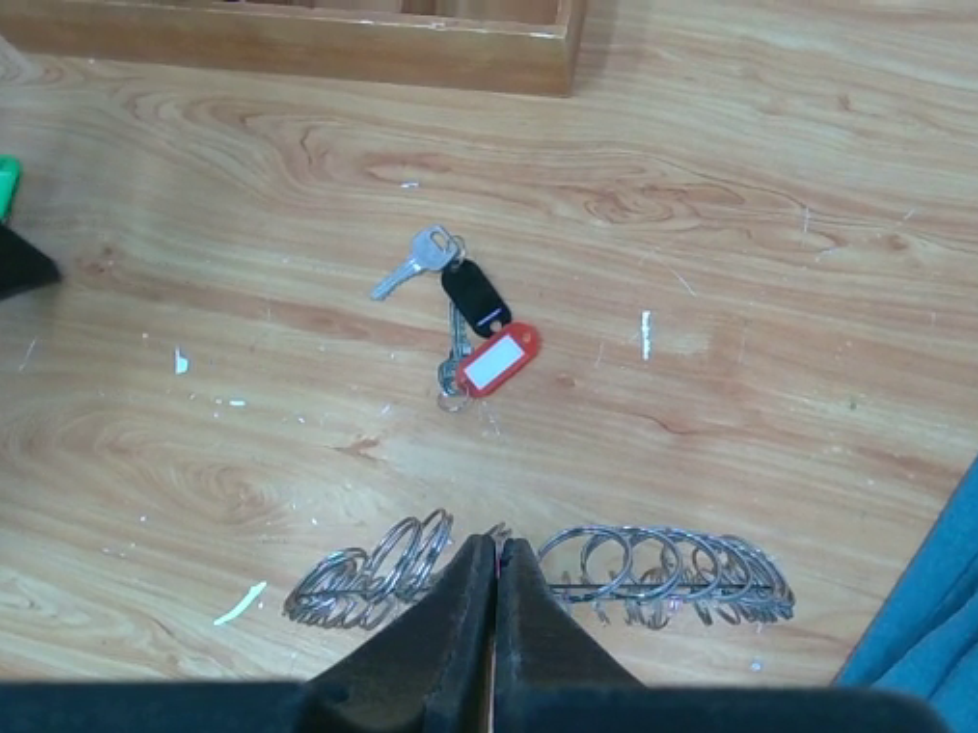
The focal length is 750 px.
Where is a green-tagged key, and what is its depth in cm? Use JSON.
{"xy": [2, 174], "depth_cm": 43.9}
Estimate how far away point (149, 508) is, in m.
0.398
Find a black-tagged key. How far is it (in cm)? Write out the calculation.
Position in the image: (483, 307)
Endpoints: (452, 264), (499, 330)
Size in pixels = sqrt((499 - 452)^2 + (330 - 264)^2) = 81 px
True size ≈ 4.4 cm
Distance = focal length * true size / size in pixels = 750 * 4.4 / 81 = 40.7 cm
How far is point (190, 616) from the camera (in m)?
0.386
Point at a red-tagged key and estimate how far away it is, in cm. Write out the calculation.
Position in the image: (512, 348)
Endpoints: (462, 389), (535, 330)
Size in pixels = sqrt((535 - 462)^2 + (389 - 330)^2) = 94 px
True size ≈ 4.9 cm
Distance = focal length * true size / size in pixels = 750 * 4.9 / 94 = 39.1 cm
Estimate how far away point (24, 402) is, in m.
0.417
